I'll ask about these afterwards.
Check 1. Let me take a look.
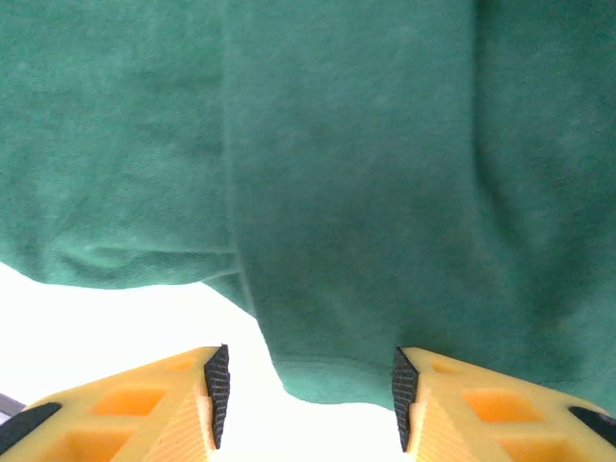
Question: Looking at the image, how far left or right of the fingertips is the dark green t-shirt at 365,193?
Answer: 1.2 cm to the right

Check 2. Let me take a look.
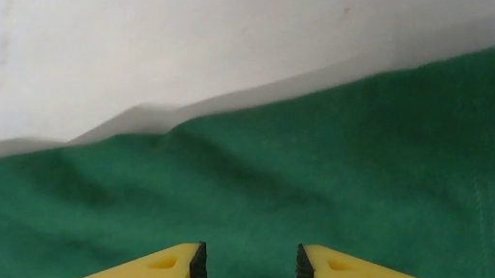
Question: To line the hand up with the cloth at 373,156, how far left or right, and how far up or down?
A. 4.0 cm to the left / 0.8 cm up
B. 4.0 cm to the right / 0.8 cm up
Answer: B. 4.0 cm to the right / 0.8 cm up

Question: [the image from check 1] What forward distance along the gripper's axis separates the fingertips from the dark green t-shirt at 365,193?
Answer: 1.1 cm

